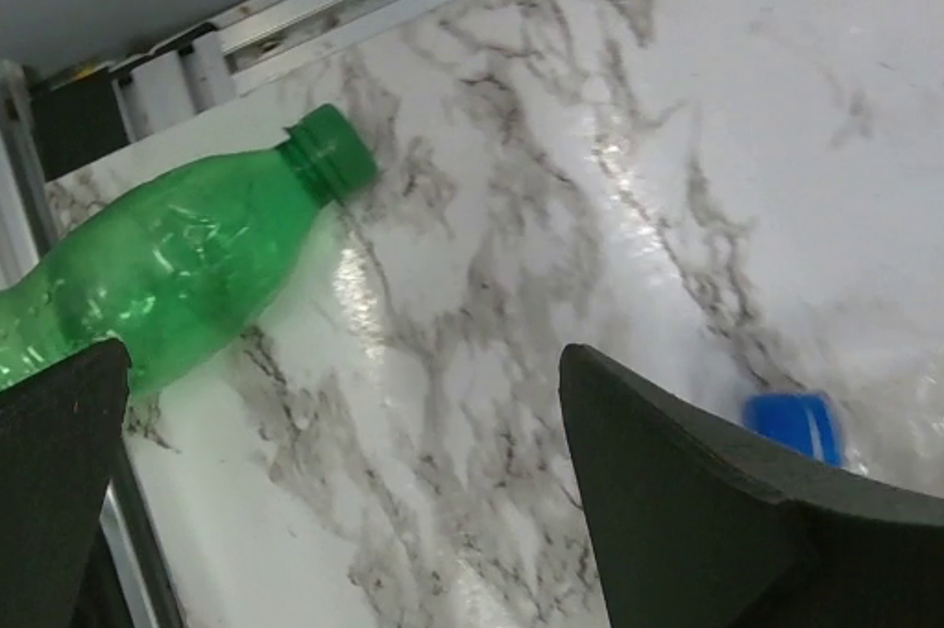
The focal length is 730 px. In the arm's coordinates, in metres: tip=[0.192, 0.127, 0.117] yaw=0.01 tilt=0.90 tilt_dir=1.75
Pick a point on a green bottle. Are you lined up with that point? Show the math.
Green bottle: pixel (174, 268)
Spot straight below the gripper: (420, 325)
Offset right in the picture ≈ -0.066 m
Offset up in the picture ≈ 0.020 m
Picture right, in the arm's axes = (cos(yaw), sin(yaw)) = (cos(0.01), sin(0.01)) = (1.000, 0.010)
Picture up, in the arm's axes = (-sin(yaw), cos(yaw)) = (-0.010, 1.000)
Move = offset right × picture right + offset up × picture up = -0.066 × (1.000, 0.010) + 0.020 × (-0.010, 1.000) = (-0.066, 0.019) m
Target = tip + move = (0.192, 0.127) + (-0.066, 0.019) = (0.126, 0.146) m
Distance to move = √((-0.066)² + 0.019²) = 0.069 m
Lined up (within 0.02 m)? 0.069 ≥ 0.02, so no
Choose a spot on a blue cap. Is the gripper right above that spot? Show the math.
Blue cap: pixel (795, 418)
Spot straight below the gripper: (420, 325)
Offset right in the picture ≈ 0.108 m
Offset up in the picture ≈ -0.021 m
Picture right, in the arm's axes = (cos(yaw), sin(yaw)) = (cos(0.01), sin(0.01)) = (1.000, 0.010)
Picture up, in the arm's axes = (-sin(yaw), cos(yaw)) = (-0.010, 1.000)
Move = offset right × picture right + offset up × picture up = 0.108 × (1.000, 0.010) + (-0.021) × (-0.010, 1.000) = (0.108, -0.020) m
Target = tip + move = (0.192, 0.127) + (0.108, -0.020) = (0.300, 0.107) m
Distance to move = √(0.108² + (-0.020)²) = 0.110 m
Lined up (within 0.02 m)? 0.110 ≥ 0.02, so no
